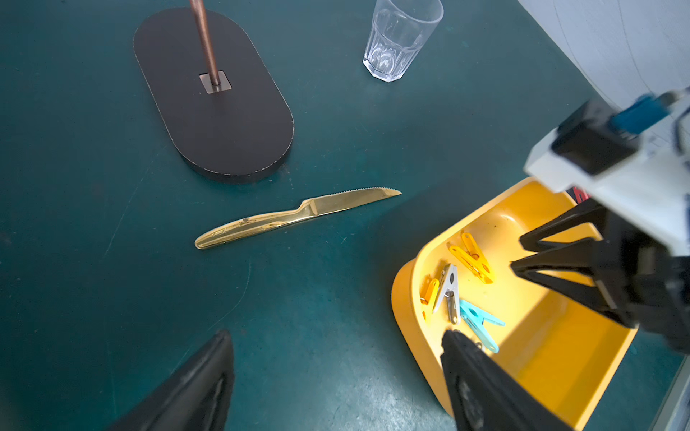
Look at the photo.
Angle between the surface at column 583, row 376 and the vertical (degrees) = 3
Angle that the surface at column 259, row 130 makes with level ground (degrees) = 2
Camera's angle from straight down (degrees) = 26
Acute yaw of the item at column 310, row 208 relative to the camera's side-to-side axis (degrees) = 21
